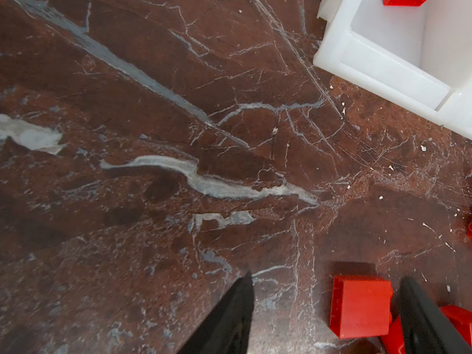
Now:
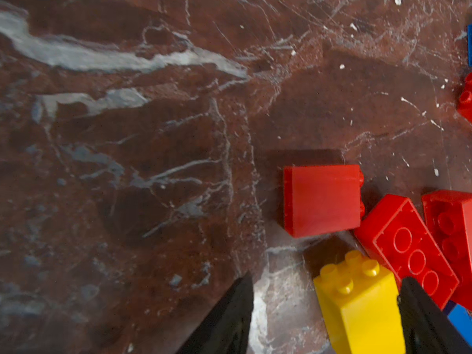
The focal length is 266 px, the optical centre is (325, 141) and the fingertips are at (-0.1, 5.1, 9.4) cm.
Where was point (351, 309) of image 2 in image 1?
out of view
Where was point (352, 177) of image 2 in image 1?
[384, 291]
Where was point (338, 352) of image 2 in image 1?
out of view
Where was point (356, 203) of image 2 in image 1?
[386, 313]
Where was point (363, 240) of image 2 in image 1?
[389, 346]
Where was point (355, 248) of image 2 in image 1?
[380, 351]
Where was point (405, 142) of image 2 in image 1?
[424, 260]
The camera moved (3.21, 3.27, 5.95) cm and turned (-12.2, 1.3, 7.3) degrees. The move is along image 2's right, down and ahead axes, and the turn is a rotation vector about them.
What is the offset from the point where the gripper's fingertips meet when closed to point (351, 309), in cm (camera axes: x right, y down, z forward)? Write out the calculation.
Same point in image 1: out of view, so can't triangulate
Estimated depth ~ 11.9 cm
Right of the camera ~ 1.1 cm
Down from the camera ~ 7.1 cm
Offset = (right, down, depth) - fingertips = (1.1, 7.1, 11.9) - (-0.1, 5.1, 9.4) = (1.2, 2.0, 2.5) cm
Between the fingers? no
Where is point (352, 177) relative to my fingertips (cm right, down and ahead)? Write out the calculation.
Same point in image 1: (384, 291)
Lens distortion: small, but non-square pixels can throw off triangulation
Estimated depth ~ 14.1 cm
Right of the camera = (x - centre x) * depth / focal length = (352 - 325) * 14.1 / 266 = 1.4 cm
Down from the camera = (y - centre y) * depth / focal length = (177 - 141) * 14.1 / 266 = 1.9 cm
Offset = (right, down, depth) - fingertips = (1.4, 1.9, 14.1) - (-0.1, 5.1, 9.4) = (1.5, -3.2, 4.7) cm
Between the fingers? no
